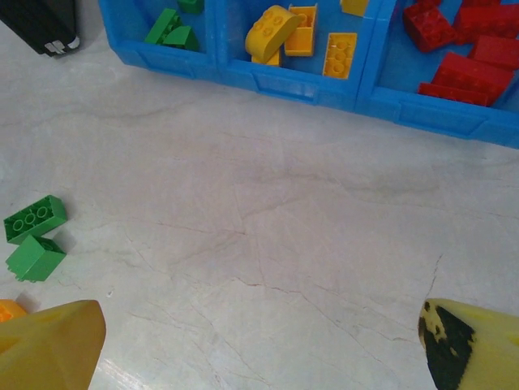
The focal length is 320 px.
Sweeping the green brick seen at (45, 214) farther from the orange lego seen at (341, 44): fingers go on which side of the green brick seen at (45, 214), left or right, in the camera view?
right
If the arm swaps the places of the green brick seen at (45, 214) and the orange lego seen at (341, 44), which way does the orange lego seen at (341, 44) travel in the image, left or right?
left
